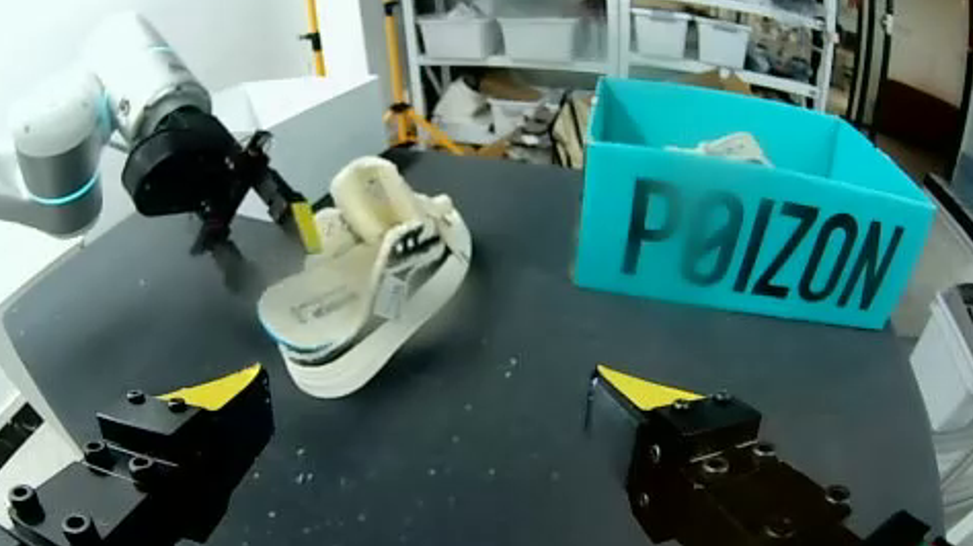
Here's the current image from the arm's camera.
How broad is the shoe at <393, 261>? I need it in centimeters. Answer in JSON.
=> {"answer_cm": 11.8}
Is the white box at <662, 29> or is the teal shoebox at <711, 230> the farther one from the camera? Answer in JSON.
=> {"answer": "white box"}
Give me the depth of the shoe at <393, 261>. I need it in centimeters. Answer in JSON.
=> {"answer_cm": 35.7}
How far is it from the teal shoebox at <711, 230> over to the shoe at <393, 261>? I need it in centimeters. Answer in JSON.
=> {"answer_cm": 28.5}
